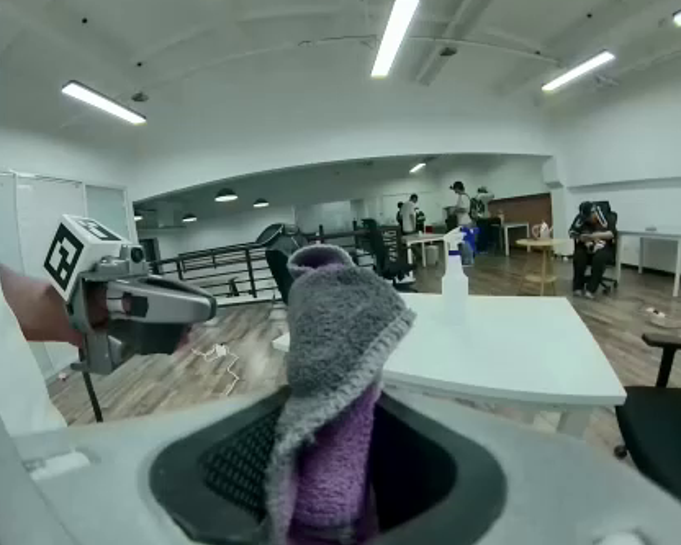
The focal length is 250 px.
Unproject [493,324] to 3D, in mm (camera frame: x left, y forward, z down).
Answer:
(-472, 690, 163)

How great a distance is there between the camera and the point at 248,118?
3350mm

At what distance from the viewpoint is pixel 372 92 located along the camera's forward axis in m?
3.405

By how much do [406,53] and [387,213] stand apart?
10.437 ft

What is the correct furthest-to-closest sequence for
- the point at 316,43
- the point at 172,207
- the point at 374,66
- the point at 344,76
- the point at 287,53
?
the point at 172,207 > the point at 344,76 > the point at 287,53 > the point at 374,66 > the point at 316,43

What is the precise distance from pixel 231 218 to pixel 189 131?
6.962 feet

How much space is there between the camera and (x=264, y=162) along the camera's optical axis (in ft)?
11.603

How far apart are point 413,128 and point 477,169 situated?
2.731m

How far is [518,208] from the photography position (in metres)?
5.299

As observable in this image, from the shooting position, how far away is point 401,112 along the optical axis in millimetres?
3525

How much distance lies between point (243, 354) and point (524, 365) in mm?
2302

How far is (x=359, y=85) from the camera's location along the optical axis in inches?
132.03

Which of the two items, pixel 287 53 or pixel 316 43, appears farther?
pixel 287 53

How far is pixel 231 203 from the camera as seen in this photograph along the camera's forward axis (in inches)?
199.33

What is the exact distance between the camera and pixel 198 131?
3322mm

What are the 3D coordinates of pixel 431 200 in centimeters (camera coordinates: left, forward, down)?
(-209.8, 539.2, -165.3)

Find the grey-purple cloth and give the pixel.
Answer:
[333, 334]

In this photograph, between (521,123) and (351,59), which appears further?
(521,123)
